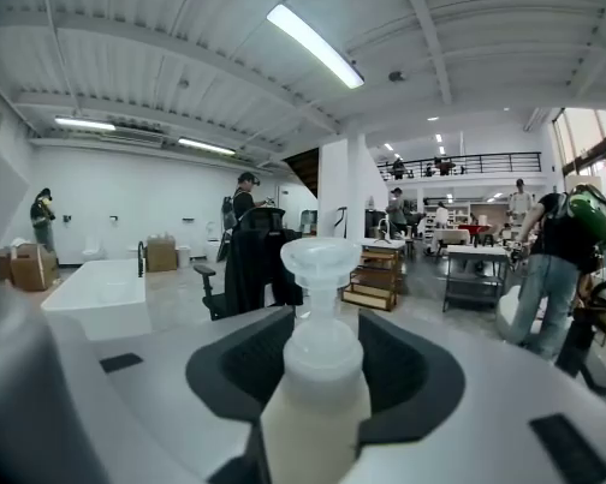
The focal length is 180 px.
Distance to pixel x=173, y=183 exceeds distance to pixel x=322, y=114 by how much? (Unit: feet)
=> 5 ft.
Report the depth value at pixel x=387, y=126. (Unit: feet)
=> 8 ft.
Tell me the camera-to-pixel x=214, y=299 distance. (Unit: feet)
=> 4 ft.
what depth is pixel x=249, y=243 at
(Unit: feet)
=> 3 ft.
